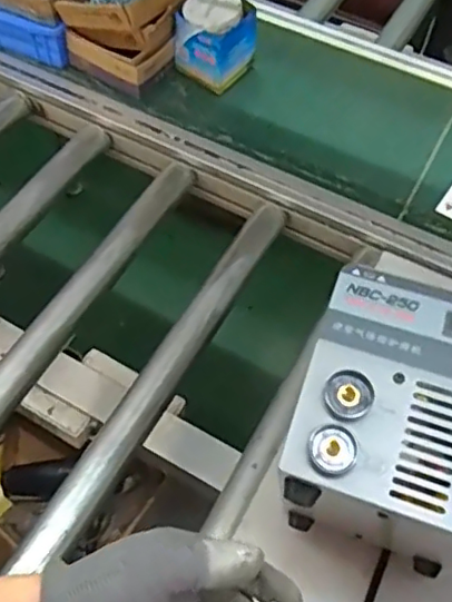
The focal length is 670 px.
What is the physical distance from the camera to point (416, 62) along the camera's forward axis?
1.093 metres

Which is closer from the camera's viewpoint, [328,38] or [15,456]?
[328,38]

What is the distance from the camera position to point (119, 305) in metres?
1.564

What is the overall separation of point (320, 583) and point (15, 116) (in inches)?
30.75

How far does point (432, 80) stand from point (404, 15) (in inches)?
7.93

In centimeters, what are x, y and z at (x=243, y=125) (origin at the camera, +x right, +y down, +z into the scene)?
(2.6, -26.5, 99.8)

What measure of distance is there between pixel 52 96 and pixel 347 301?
2.391ft

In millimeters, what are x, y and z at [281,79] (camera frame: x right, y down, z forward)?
(88, -355, 1061)

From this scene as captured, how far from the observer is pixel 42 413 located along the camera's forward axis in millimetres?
953

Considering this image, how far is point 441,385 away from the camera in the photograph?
17.56 inches

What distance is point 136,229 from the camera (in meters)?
0.893

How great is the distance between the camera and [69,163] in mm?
950

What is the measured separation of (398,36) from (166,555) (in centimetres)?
104.9

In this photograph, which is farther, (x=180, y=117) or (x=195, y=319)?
(x=180, y=117)

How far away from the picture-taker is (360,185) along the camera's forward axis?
927 millimetres

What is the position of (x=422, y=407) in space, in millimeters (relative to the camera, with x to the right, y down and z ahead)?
(126, 68, 439)

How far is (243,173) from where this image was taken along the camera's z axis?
0.955 m

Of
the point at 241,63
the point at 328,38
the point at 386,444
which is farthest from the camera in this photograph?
the point at 328,38

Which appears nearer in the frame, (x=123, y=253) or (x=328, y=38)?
(x=123, y=253)

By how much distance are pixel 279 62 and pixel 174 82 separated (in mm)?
173

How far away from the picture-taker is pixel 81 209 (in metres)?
1.870

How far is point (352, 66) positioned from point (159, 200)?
41.3cm

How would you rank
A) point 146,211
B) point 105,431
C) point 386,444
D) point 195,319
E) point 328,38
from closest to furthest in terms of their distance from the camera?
point 386,444, point 105,431, point 195,319, point 146,211, point 328,38
